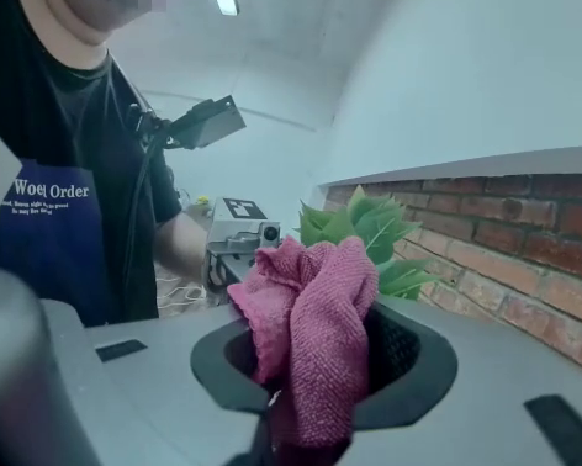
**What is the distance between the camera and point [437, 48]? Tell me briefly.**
266 mm from the camera.

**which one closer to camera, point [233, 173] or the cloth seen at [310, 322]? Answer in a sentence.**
The cloth seen at [310, 322] is closer.

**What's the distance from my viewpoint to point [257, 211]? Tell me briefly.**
Around 269 mm.

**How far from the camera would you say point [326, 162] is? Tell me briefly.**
Roughly 2066 mm.

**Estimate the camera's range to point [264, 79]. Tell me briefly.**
Somewhere near 2097 mm.

